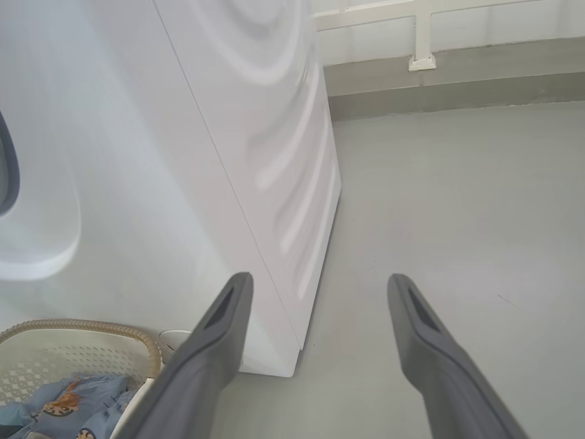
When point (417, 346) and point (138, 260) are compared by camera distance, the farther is point (138, 260).
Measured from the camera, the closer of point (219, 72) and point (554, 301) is point (219, 72).
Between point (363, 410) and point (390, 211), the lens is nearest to point (363, 410).
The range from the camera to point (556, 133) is 743 millimeters.
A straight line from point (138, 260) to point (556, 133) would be 874 millimeters long.
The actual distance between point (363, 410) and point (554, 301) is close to 311 millimeters.
